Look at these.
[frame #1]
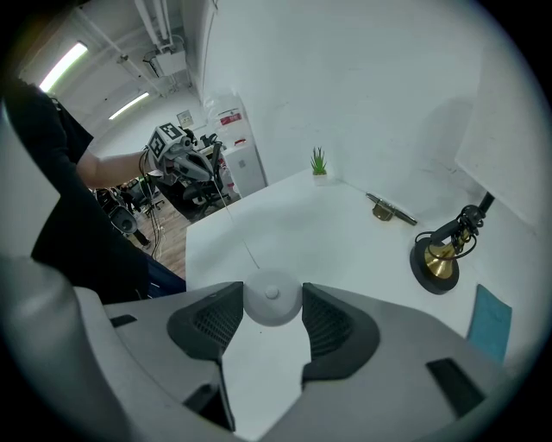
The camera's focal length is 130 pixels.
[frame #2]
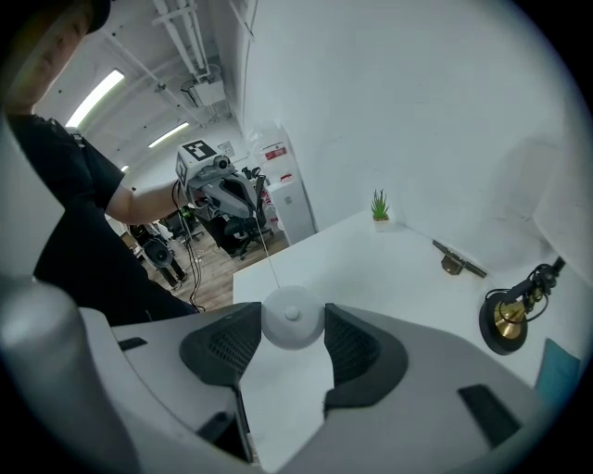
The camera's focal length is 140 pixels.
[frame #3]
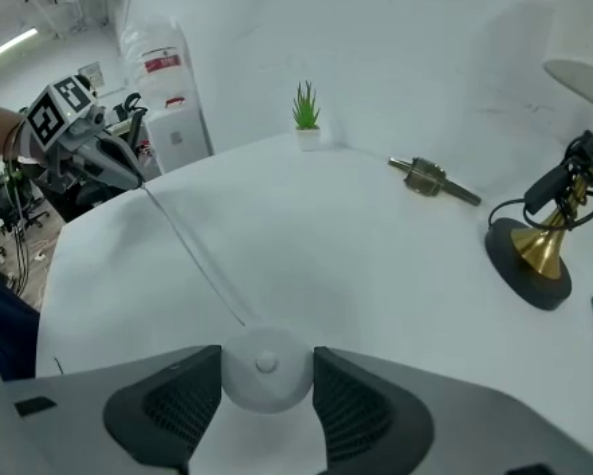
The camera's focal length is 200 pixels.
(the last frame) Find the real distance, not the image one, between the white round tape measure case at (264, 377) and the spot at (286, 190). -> 25.5 cm
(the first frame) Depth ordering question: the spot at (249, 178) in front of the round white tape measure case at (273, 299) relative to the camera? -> No
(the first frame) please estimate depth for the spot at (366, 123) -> 26.7 cm
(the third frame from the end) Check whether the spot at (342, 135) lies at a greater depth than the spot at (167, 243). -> No
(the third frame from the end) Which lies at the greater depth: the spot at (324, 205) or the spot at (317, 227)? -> The spot at (324, 205)
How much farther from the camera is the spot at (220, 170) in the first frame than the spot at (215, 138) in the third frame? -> 104.5 cm
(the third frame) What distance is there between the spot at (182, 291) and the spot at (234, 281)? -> 5.2 cm
